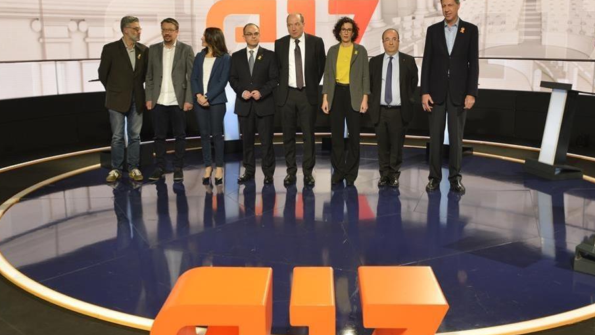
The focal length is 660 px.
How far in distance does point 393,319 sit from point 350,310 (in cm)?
114

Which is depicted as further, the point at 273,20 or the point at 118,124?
the point at 273,20

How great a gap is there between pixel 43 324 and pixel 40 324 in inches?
0.7

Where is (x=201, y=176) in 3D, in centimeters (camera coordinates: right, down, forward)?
(-110, 10, 753)

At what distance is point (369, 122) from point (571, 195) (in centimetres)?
482

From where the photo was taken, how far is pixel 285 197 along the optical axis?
657cm

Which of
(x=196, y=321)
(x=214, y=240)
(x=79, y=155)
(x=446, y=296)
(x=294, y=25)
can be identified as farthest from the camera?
(x=79, y=155)

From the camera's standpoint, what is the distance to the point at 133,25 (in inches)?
277

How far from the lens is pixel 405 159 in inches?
330

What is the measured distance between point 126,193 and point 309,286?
13.7 ft

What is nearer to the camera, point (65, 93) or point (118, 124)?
point (118, 124)

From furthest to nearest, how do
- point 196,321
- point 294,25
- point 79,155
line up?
point 79,155, point 294,25, point 196,321

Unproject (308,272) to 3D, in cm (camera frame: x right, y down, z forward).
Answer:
(5, 51, 315)

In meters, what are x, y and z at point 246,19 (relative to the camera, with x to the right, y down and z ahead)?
(-0.76, -2.24, 10.03)

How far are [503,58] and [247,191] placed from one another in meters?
5.27

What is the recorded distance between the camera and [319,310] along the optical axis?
9.02ft

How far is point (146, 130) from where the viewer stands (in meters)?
10.0

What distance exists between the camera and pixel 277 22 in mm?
10109

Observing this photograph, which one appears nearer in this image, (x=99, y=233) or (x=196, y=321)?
(x=196, y=321)

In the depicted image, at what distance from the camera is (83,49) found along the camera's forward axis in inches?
369

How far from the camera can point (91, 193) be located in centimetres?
678

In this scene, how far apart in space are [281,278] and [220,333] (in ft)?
4.78

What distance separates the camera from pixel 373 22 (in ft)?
34.4
